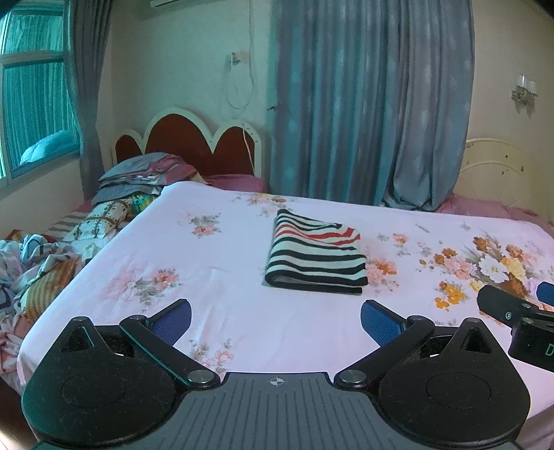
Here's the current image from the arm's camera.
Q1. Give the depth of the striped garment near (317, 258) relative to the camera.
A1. Approximately 65cm.

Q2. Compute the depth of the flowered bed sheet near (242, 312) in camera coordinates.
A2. Approximately 57cm.

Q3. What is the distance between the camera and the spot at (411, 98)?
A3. Approximately 149cm.

